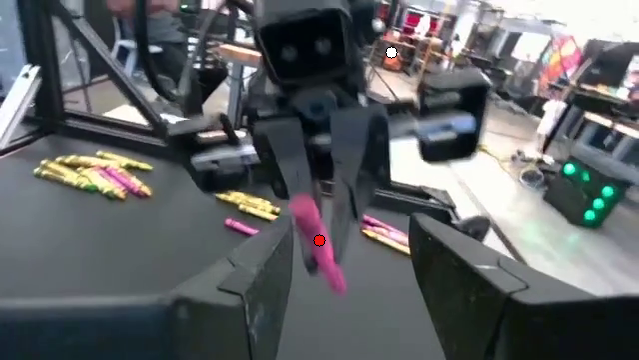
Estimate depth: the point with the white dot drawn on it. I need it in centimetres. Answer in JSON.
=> {"result_cm": 454}
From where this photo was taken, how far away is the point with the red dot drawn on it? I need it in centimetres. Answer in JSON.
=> {"result_cm": 15}
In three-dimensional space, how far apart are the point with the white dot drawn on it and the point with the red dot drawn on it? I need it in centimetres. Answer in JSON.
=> {"result_cm": 485}
